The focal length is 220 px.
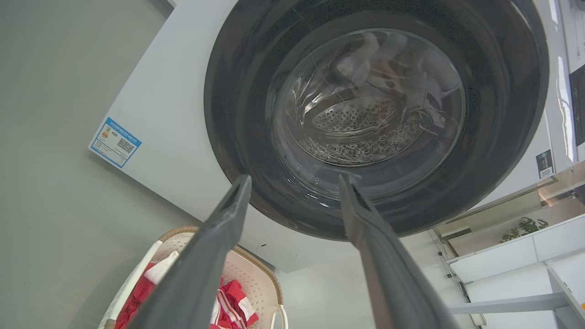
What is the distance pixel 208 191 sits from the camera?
0.477 metres

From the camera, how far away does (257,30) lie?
26.7 centimetres

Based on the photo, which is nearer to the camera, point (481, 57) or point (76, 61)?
point (481, 57)

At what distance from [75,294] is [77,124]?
1.163 ft

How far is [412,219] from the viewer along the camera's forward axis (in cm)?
44.4

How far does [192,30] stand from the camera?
11.33 inches

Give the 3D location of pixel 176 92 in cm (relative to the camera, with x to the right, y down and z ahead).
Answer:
(-18.1, -12.6, 34.2)

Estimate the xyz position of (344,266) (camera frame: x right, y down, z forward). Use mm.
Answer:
(260, 472, 1125)

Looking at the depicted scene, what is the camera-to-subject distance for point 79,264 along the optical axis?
0.374 meters

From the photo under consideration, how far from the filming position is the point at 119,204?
0.471 meters

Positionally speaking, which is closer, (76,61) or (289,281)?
(76,61)

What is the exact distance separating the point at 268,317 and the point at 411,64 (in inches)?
21.12

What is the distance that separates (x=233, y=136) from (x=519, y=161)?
47.2 cm

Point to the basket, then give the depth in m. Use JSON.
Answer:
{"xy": [256, 274], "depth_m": 0.484}

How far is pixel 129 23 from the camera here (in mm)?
723

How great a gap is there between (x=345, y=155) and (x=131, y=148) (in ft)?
1.350

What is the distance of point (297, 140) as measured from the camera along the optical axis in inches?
15.88

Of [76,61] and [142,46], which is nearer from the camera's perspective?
[76,61]
